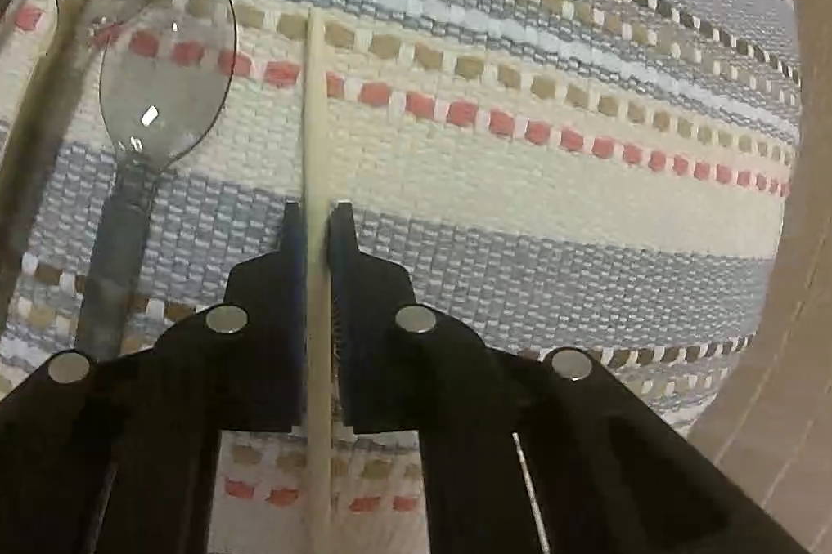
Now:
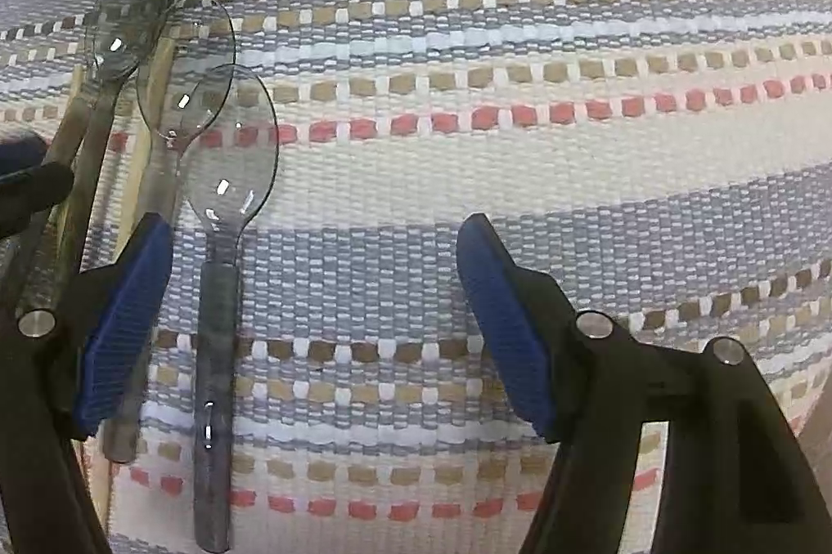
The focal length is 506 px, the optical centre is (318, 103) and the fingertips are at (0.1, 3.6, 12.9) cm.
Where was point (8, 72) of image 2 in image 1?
out of view
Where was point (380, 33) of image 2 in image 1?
out of view
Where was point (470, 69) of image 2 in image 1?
[461, 54]
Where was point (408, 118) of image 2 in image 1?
[381, 88]
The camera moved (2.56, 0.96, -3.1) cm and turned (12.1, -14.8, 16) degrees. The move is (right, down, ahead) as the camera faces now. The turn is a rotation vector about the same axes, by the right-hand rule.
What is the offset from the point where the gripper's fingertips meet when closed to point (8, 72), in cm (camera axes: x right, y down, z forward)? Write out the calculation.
Match in image 1: out of view, so can't triangulate
Estimated depth: about 21.0 cm
Right of the camera: about -14.9 cm
Down from the camera: about -1.5 cm
Offset = (right, down, depth) - fingertips = (-14.9, -1.5, 21.0) - (0.1, 3.6, 12.9) = (-15.0, -5.1, 8.1) cm
Between the fingers? no
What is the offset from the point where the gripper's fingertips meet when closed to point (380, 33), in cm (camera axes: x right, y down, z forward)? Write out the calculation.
Match in image 1: out of view, so can't triangulate
Estimated depth: about 17.4 cm
Right of the camera = (x - centre x) * depth / focal length = (380 - 318) * 17.4 / 506 = 2.1 cm
Down from the camera = (y - centre y) * depth / focal length = (33 - 103) * 17.4 / 506 = -2.4 cm
Offset = (right, down, depth) - fingertips = (2.1, -2.4, 17.4) - (0.1, 3.6, 12.9) = (2.0, -6.0, 4.5) cm
Between the fingers? no
